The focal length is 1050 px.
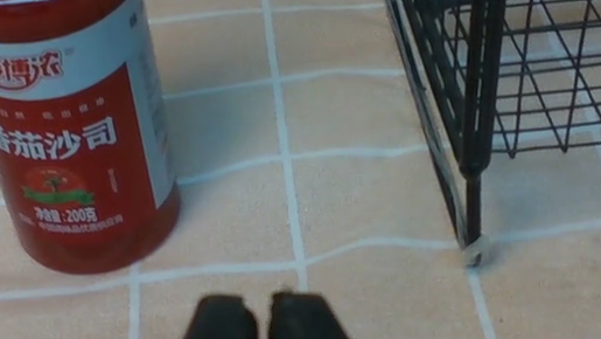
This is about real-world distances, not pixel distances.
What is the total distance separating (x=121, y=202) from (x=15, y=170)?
3.1cm

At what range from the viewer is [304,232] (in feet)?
1.022

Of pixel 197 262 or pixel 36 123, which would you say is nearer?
pixel 36 123

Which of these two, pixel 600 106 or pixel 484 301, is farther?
pixel 600 106

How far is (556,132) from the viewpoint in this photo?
0.333 m

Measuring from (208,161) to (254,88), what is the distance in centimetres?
3.7

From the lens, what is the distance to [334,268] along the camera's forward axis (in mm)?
302

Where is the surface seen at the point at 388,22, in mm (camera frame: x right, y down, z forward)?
(32, -53, 381)

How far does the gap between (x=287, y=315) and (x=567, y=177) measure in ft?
0.757

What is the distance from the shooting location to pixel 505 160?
1.080 ft

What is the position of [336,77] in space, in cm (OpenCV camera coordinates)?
(1.2, -3.1, 36.0)

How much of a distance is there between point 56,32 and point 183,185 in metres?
0.093

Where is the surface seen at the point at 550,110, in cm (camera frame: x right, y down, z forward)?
(7.9, -1.9, 33.9)

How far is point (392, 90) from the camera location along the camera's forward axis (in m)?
0.354

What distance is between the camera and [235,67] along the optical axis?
1.203 feet

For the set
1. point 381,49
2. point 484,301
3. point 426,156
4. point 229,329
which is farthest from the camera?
point 381,49

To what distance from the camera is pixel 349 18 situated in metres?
0.383

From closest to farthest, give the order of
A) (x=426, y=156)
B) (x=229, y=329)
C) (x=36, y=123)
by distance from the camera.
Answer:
(x=229, y=329) < (x=36, y=123) < (x=426, y=156)

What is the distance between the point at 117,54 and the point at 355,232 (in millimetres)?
92

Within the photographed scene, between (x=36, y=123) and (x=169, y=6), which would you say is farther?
(x=169, y=6)

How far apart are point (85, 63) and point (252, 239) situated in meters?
0.082

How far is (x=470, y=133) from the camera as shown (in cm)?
26.5

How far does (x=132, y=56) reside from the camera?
26.8cm
